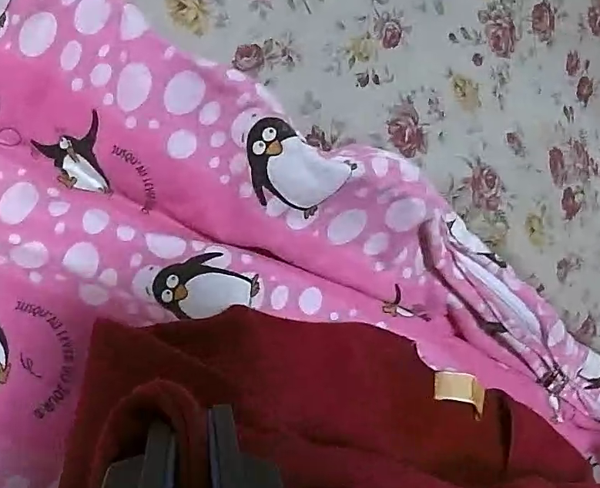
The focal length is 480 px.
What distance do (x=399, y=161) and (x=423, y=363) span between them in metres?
0.112

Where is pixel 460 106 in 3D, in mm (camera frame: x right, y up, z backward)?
(101, 85, -274)

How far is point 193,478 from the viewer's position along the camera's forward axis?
0.095 m

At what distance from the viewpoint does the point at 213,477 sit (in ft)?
0.276

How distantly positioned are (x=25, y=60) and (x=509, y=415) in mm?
343

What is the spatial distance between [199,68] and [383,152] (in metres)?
0.097

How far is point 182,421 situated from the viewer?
10.1cm

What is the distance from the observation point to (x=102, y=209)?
21.5cm

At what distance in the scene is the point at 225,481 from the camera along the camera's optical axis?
0.081 m

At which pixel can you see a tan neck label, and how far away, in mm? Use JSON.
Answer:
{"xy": [457, 386], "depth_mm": 257}

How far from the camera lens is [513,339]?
28.7 centimetres

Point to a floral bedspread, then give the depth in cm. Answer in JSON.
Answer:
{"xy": [464, 35], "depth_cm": 27.0}

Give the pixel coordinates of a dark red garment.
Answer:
[356, 442]

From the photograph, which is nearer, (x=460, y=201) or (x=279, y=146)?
(x=279, y=146)

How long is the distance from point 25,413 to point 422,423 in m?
0.190

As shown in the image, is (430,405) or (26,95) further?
(430,405)

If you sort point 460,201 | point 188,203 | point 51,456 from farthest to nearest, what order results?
1. point 460,201
2. point 188,203
3. point 51,456

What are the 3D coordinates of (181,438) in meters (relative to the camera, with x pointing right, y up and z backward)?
(-0.026, -0.044, -0.099)

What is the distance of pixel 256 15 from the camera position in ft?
0.764

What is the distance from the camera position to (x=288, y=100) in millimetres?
244
